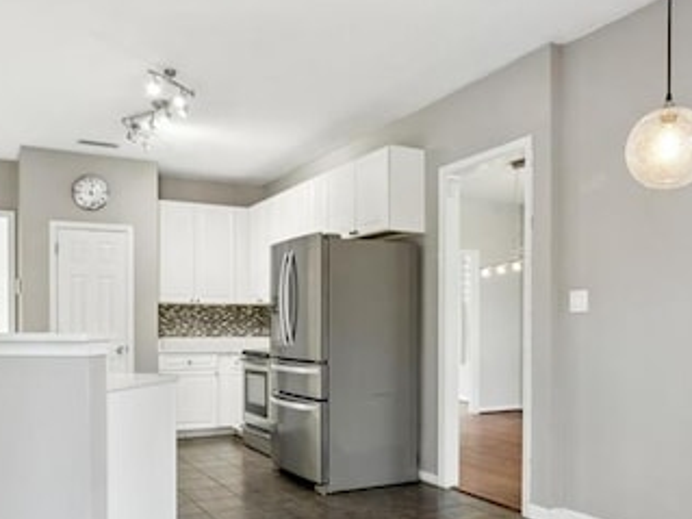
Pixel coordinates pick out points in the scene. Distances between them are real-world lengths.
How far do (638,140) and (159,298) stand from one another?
17.5 feet

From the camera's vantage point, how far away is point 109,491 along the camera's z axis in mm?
2633

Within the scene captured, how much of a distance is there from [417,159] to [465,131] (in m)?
0.50

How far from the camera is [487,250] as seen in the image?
8.93 metres

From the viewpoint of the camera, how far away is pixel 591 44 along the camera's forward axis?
151 inches

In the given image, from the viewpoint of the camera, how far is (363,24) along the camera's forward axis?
3790mm

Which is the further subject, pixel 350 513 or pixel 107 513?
pixel 350 513

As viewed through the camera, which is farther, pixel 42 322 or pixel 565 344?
pixel 42 322

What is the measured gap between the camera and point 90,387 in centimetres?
257

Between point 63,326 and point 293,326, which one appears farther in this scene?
point 63,326

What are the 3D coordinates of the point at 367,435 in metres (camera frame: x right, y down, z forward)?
(0.15, 1.24, 4.64)

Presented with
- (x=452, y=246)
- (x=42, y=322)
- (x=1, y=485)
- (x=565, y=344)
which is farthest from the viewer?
(x=42, y=322)

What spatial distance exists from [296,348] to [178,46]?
2.10 meters

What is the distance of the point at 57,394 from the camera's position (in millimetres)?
2587

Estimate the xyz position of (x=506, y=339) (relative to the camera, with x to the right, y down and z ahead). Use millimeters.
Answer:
(2127, 1081, 8878)

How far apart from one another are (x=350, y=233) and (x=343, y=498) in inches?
80.3

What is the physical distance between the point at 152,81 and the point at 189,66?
25 centimetres

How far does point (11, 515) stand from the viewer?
258cm

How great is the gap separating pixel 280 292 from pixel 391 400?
116cm

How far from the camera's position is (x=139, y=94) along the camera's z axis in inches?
192

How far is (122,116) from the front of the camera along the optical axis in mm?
5361

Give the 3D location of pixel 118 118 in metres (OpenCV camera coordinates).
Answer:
(-1.77, -1.08, 5.42)

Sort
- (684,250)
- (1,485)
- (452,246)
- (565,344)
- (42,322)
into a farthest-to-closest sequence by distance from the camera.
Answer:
1. (42,322)
2. (452,246)
3. (565,344)
4. (684,250)
5. (1,485)
